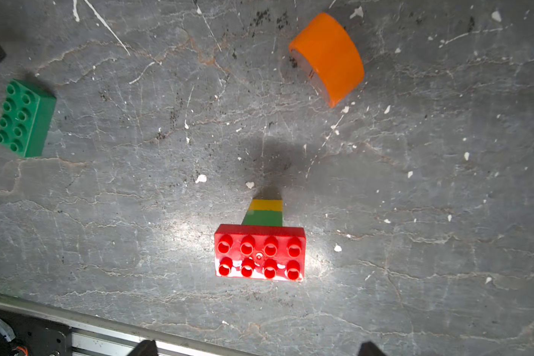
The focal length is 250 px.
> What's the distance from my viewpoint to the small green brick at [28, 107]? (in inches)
9.7in
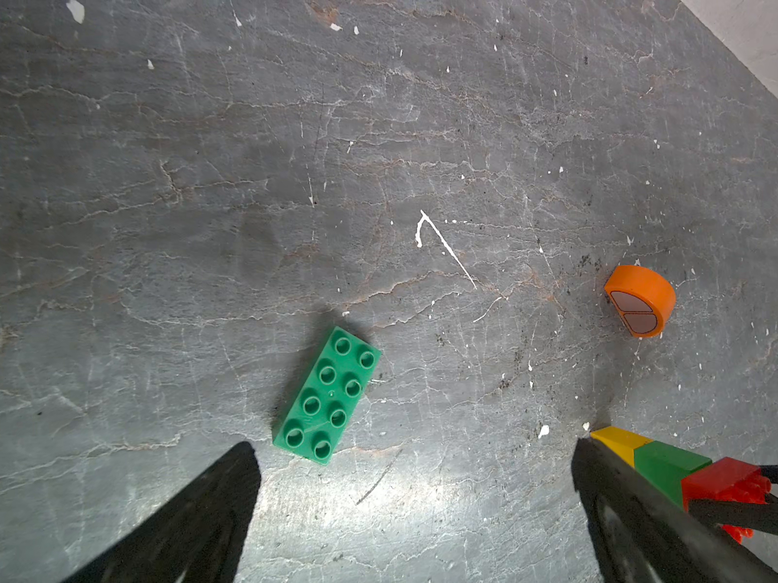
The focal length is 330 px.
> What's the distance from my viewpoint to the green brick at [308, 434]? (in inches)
6.8in
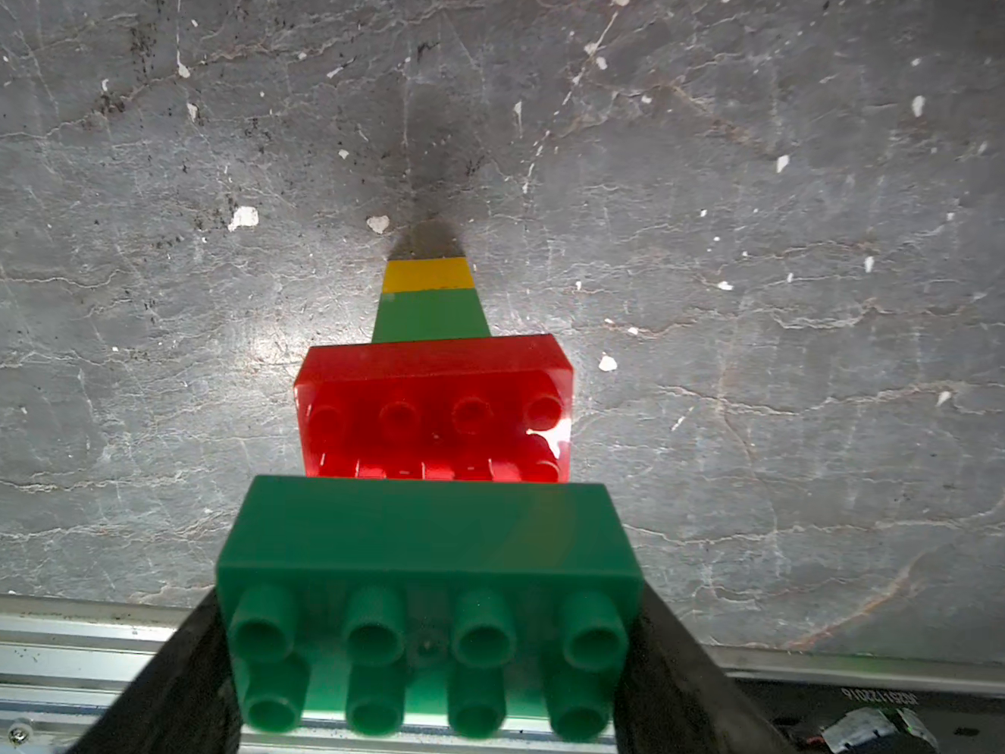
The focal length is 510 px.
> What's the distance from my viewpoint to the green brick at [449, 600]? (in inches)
3.0in
